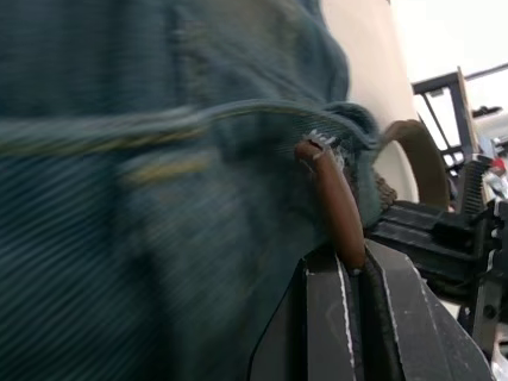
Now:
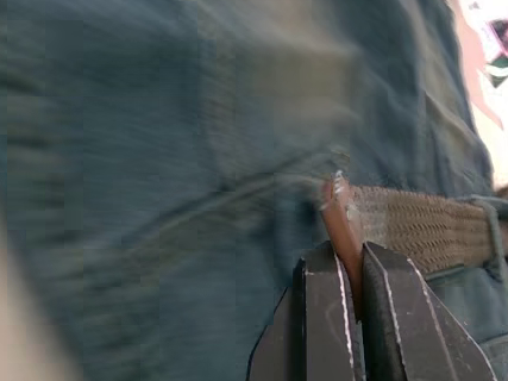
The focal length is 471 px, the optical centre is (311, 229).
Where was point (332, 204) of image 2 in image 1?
moved
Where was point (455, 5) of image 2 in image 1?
out of view
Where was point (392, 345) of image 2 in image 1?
on the gripper
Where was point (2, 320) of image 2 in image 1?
out of view
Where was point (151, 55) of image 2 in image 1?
out of view
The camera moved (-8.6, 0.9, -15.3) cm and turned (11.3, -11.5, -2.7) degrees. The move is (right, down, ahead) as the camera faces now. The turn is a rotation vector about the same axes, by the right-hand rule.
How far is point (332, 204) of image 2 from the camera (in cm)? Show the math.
In image 1: it moved, so can't triangulate
Depth by eye ≈ 9.2 cm
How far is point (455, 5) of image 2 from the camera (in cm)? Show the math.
In image 1: out of view, so can't triangulate
Depth by eye ≈ 63.8 cm
